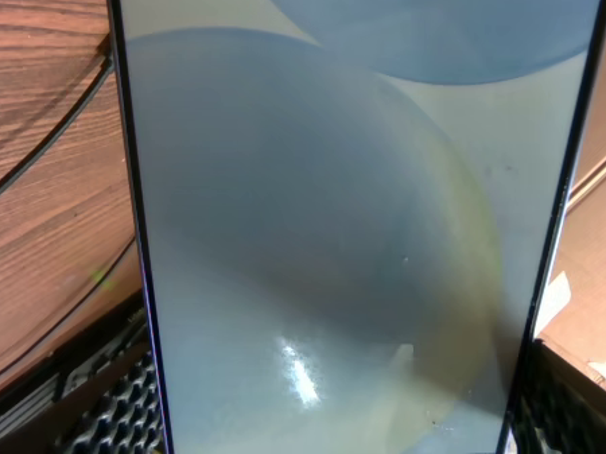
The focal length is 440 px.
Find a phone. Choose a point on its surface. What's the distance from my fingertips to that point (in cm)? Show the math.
Where the fingertips would meet: pixel (321, 367), depth ≈ 9.5 cm
Phone: pixel (356, 99), depth ≈ 7.0 cm
Ahead = object depth − fingertip depth = 7.0 − 9.5 = -2.5 cm
Right of the fingertips ≈ 0.6 cm
Down from the fingertips ≈ -5.2 cm
Distance = √(ahead² + right² + down²) = √((-2.5)² + 0.6² + (-5.2)²) = 5.8 cm
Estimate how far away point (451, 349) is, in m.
0.085
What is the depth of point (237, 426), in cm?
9.2
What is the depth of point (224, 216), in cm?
7.6
